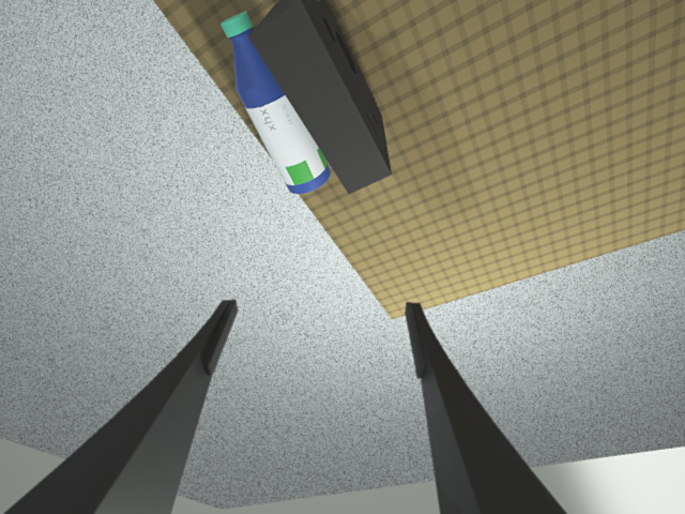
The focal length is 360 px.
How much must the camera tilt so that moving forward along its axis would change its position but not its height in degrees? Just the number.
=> 47
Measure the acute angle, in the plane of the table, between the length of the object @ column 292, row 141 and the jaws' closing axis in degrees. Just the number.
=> 71
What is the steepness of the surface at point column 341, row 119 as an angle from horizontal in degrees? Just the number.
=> 0
